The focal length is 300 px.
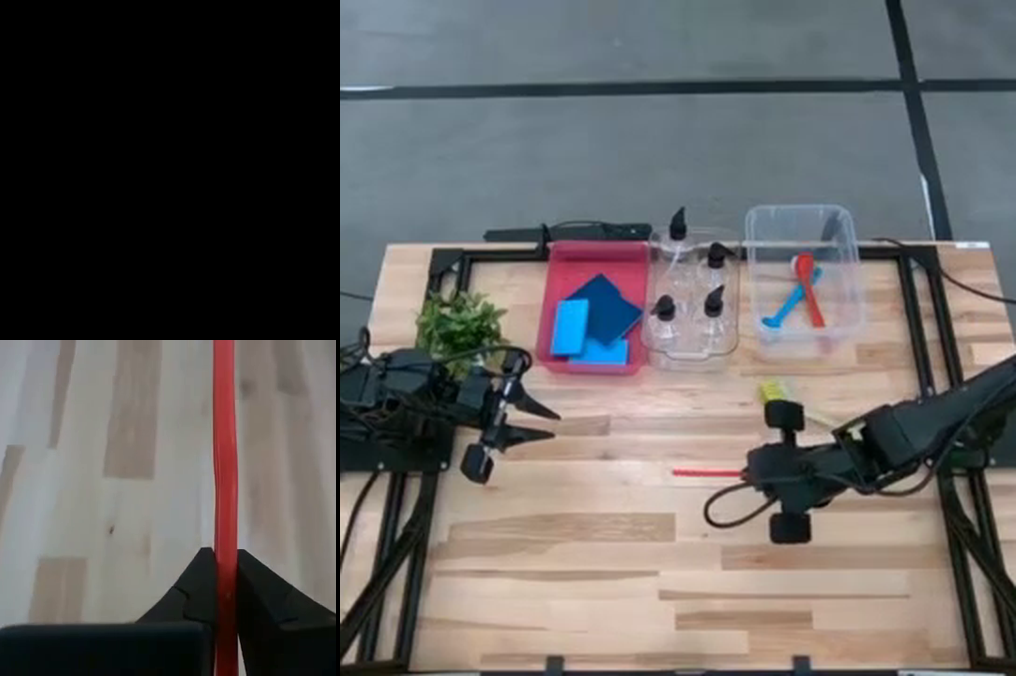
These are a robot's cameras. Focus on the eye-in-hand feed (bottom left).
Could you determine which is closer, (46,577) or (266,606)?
(266,606)

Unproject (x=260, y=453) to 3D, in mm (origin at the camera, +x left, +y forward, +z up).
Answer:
(-94, 304, 56)

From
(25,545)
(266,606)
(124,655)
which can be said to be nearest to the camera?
(124,655)

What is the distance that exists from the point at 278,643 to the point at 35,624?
0.241m

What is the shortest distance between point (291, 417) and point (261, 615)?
0.306 meters

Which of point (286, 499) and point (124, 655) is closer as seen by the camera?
point (124, 655)

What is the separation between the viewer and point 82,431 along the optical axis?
0.299 metres

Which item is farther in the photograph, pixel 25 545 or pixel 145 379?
pixel 145 379

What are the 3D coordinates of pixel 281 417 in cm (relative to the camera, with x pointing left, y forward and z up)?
(-12.3, 32.0, 9.8)

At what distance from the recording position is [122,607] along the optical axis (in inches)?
10.15

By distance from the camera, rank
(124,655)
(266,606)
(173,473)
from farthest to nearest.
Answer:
(173,473) → (266,606) → (124,655)

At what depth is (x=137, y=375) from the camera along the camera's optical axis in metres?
0.326

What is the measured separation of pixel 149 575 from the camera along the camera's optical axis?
267mm

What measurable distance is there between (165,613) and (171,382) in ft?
1.006

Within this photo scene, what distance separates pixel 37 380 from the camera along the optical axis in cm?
31.5

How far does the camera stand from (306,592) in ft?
0.860

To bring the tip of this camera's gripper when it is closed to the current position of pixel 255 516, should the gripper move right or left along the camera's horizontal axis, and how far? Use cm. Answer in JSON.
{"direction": "right", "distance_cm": 6.3}

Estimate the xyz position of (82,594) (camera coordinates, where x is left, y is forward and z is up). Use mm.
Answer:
(71, 261, -73)

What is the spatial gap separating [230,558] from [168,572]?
7.13 inches

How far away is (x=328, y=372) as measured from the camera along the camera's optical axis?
344 millimetres

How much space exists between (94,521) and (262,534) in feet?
0.510

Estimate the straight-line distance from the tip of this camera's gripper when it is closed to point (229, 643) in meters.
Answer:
0.030

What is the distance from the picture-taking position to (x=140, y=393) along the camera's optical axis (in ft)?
1.045

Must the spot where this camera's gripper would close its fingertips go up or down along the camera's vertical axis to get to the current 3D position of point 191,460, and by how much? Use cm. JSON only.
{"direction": "up", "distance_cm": 6.6}

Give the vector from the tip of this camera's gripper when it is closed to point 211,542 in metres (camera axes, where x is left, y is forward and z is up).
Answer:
(-0.020, 0.168, -0.013)

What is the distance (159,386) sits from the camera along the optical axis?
32.3 cm
